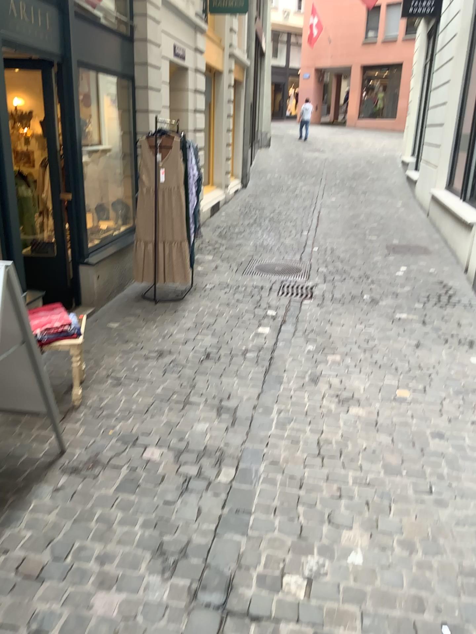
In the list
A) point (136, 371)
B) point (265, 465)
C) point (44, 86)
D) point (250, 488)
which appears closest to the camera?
point (250, 488)

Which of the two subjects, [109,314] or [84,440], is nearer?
[84,440]

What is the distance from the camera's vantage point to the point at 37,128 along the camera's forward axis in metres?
4.18

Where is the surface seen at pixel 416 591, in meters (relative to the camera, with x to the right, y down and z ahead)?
(0.66, 1.04, 1.94)

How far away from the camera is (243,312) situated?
188 inches

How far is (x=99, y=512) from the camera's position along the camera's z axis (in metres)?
2.31

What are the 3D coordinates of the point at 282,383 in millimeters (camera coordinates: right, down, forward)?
(312, 506, 3613)

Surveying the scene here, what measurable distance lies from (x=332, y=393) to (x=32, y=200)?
262 centimetres

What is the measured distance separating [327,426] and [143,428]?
1.06 metres

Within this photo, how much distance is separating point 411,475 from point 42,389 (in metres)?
1.86

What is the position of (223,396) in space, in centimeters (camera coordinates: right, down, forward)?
(-9, 56, 340)

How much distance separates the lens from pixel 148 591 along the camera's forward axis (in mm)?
1912

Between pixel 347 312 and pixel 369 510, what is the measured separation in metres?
2.64

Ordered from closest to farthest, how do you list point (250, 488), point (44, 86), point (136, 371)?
point (250, 488)
point (136, 371)
point (44, 86)

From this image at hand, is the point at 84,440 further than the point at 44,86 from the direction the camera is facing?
No

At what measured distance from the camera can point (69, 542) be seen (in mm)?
2141

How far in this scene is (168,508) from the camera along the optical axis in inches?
93.1

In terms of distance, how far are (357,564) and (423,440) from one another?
1.09 meters

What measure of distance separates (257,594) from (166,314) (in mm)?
3105

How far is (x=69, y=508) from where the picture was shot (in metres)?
2.33

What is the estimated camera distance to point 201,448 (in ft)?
9.26

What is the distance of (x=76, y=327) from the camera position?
315 cm

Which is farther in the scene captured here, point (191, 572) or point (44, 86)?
point (44, 86)
